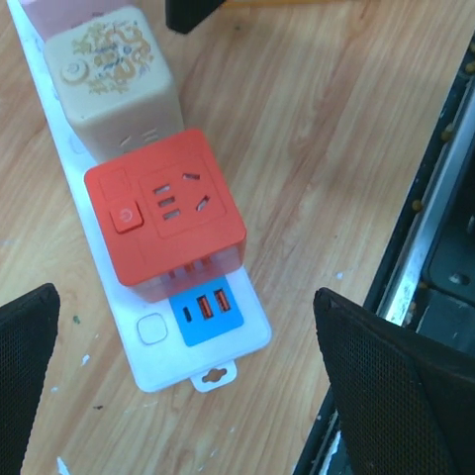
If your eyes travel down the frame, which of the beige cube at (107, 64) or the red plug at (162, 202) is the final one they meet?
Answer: The red plug
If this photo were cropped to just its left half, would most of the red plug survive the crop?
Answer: Yes
